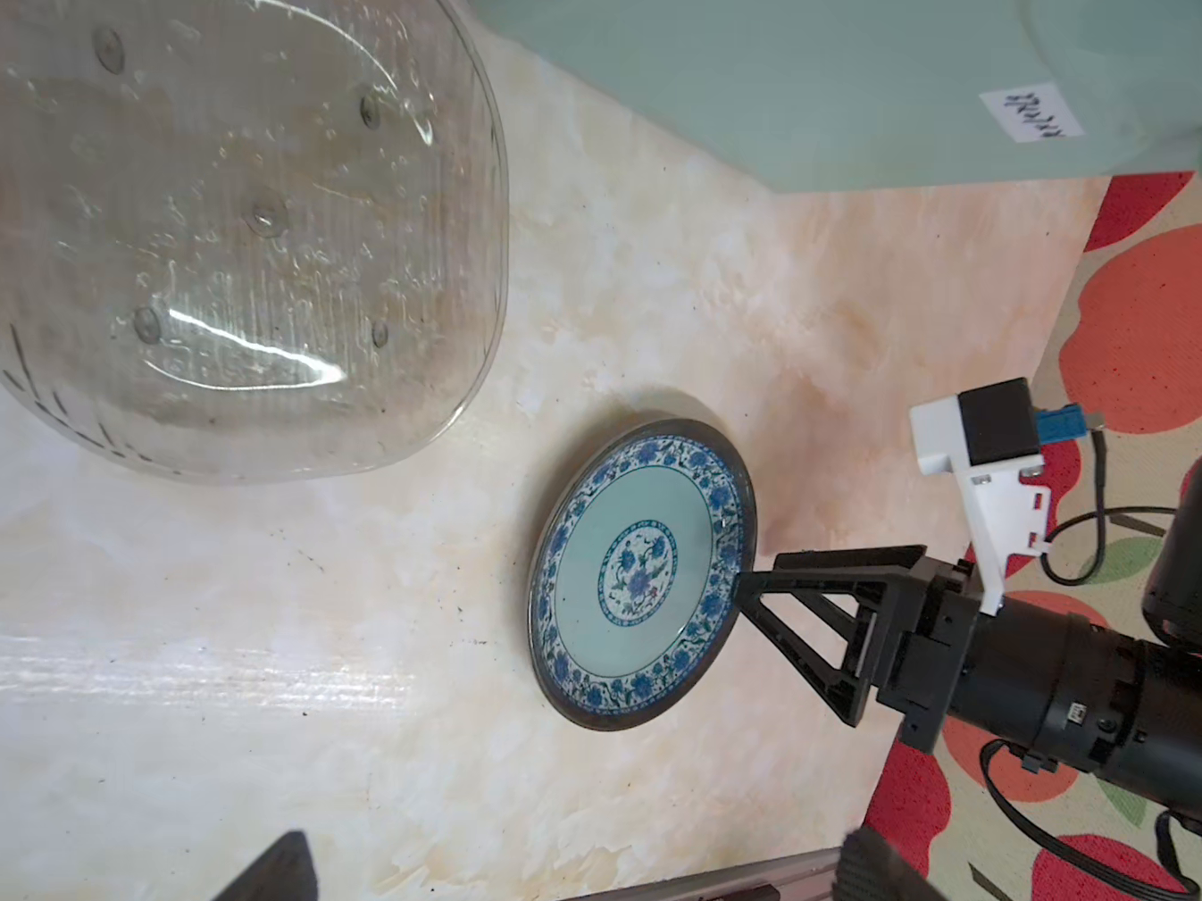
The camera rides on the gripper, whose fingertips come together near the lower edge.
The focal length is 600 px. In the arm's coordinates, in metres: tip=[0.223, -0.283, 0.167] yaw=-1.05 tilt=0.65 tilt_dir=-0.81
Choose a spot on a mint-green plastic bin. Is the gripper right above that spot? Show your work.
Mint-green plastic bin: at (832, 89)
Spot straight below the gripper: (308, 552)
Gap right in the image ≈ 0.155 m
Gap up in the image ≈ 0.138 m
Image right, in the arm's axes = (cos(yaw), sin(yaw)) = (cos(-1.05), sin(-1.05)) = (0.498, -0.867)
Image up, in the arm's axes = (-sin(yaw), cos(yaw)) = (0.867, 0.498)
Move = gap right × image right + gap up × image up = 0.155 × (0.498, -0.867) + 0.138 × (0.867, 0.498) = (0.197, -0.066) m
Goal = tip + move = (0.223, -0.283) + (0.197, -0.066) = (0.420, -0.349) m
Distance to move = √(0.197² + (-0.066)²) = 0.208 m
Lined up (within 0.02 m)? 0.208 ≥ 0.02, so no
